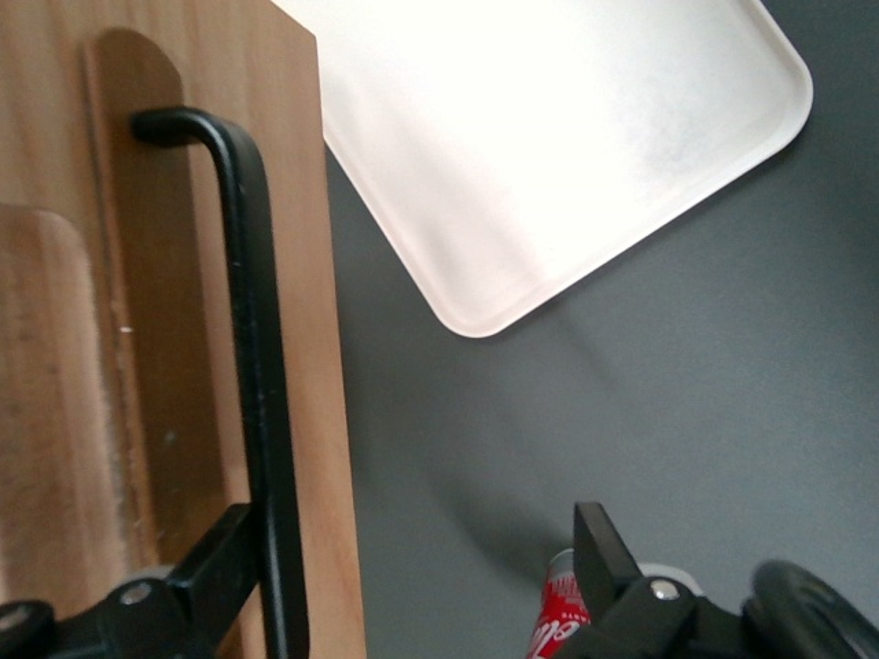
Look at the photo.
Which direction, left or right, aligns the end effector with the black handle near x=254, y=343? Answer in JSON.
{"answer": "left"}
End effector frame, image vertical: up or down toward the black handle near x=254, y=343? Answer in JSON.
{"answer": "up"}
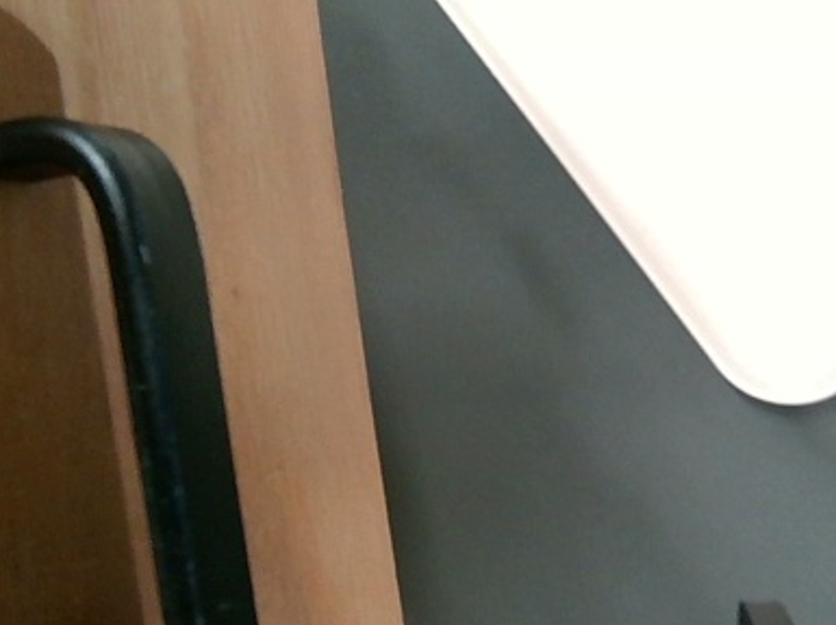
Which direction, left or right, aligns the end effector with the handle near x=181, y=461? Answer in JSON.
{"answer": "left"}
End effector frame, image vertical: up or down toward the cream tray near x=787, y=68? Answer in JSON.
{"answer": "up"}
